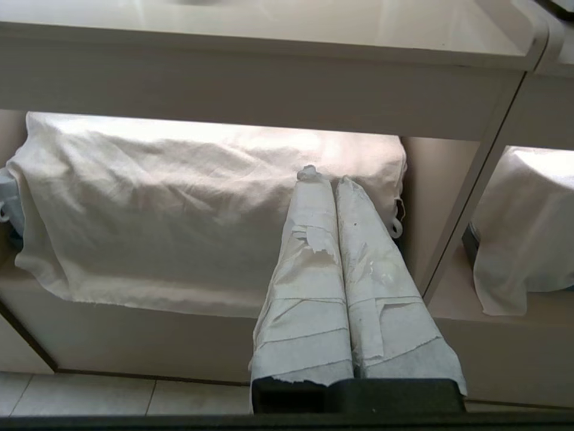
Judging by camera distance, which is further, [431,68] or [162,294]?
[162,294]

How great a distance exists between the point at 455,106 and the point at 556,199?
1.196 feet

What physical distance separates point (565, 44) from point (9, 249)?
0.98m

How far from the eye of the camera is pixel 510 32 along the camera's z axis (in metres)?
0.40

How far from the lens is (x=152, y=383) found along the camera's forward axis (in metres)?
1.03

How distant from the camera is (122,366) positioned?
98.4 cm

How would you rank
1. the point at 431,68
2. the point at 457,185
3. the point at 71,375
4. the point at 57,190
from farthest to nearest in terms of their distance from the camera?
the point at 71,375 → the point at 57,190 → the point at 457,185 → the point at 431,68

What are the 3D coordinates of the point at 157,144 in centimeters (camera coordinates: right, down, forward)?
(-24.5, -13.5, 74.6)

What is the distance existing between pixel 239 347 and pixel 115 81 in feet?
2.03

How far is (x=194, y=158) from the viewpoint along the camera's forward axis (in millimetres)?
736

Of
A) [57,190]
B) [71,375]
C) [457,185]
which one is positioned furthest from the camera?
[71,375]

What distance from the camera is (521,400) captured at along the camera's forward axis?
95.9 cm

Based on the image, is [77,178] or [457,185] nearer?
[457,185]

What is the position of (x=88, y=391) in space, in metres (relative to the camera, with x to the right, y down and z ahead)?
(-0.511, 0.451, 1.012)

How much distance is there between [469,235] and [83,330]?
0.87 metres

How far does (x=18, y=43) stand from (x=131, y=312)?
0.53 meters

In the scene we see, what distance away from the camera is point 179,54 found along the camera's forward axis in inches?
15.95

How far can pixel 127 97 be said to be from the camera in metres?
0.45

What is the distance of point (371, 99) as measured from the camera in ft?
1.39

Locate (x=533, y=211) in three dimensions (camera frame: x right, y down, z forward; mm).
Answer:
(440, -8, 679)

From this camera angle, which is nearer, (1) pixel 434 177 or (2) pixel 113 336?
(1) pixel 434 177

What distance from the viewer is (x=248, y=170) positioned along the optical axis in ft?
2.38

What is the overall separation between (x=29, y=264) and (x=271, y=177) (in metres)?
0.50
